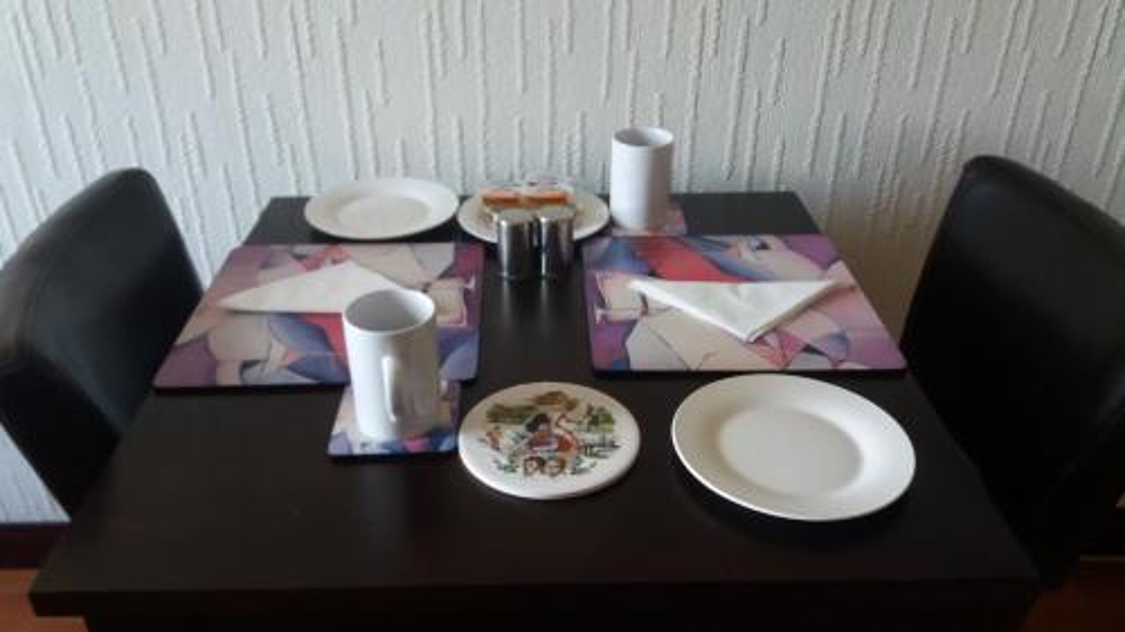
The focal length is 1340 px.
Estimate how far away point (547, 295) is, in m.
1.32
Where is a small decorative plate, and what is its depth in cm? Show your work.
Location: (547, 441)
Edge pixels: (457, 441), (640, 439)
Size in pixels = sqrt((640 - 457)^2 + (441 - 439)^2) = 183 px
Real size: about 14.8 cm
Depth = focal length * real size / size in pixels = 1340 * 14.8 / 183 = 108.4 cm
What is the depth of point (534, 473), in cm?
105.3
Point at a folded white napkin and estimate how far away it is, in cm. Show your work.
Location: (736, 302)
Edge pixels: (631, 286), (822, 295)
Size in pixels = sqrt((822 - 631)^2 + (295 - 286)^2) = 191 px
Real size: about 18.2 cm
Depth = focal length * real size / size in pixels = 1340 * 18.2 / 191 = 127.7 cm
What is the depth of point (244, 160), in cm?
160.2
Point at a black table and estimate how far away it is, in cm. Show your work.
Location: (491, 552)
Edge pixels: (86, 504), (1004, 525)
Size in pixels = sqrt((1004 - 86)^2 + (525 - 504)^2) = 918 px
Real size: about 68.9 cm
Depth = focal length * real size / size in pixels = 1340 * 68.9 / 918 = 100.6 cm
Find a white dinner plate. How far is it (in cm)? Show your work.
Location: (793, 446)
Edge pixels: (673, 423), (912, 471)
Size in pixels = sqrt((912 - 673)^2 + (471 - 423)^2) = 244 px
Real size: about 19.7 cm
Depth = focal length * real size / size in pixels = 1340 * 19.7 / 244 = 108.2 cm
